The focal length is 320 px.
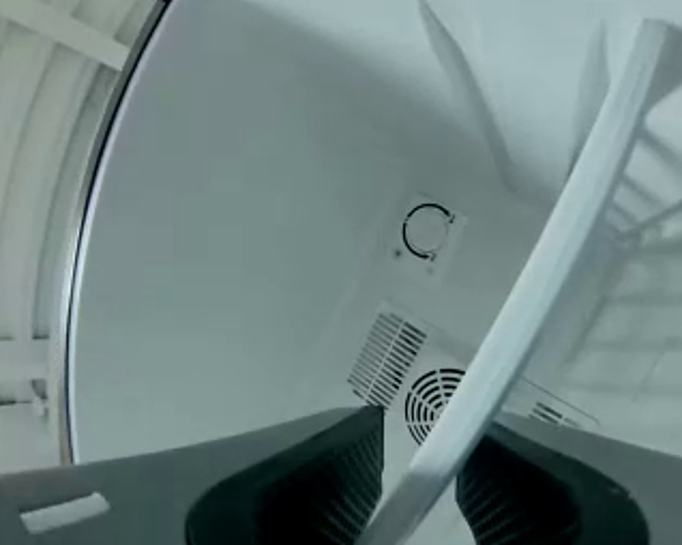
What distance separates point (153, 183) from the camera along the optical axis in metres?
0.137

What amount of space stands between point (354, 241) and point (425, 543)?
11.16 inches

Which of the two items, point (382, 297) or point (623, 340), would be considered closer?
point (623, 340)

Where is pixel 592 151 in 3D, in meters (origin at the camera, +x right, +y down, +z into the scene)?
(0.053, -0.026, 0.053)

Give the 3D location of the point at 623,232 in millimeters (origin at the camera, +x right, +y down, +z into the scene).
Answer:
(177, -24, 154)

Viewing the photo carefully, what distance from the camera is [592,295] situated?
0.580 ft

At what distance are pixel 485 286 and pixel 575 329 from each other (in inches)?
2.87

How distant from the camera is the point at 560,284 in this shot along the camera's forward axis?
5.8 centimetres

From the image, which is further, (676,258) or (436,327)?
(436,327)

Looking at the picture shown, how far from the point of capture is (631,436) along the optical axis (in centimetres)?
15.8

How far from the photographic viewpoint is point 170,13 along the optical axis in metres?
0.102

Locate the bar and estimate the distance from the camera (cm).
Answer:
(562, 224), 5.7 cm

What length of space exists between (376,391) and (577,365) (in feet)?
0.547

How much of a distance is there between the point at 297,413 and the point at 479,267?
220mm

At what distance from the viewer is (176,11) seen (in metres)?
0.102

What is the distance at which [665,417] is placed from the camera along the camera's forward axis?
0.144m

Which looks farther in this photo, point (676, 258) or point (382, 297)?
point (382, 297)

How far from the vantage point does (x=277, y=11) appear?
101 mm
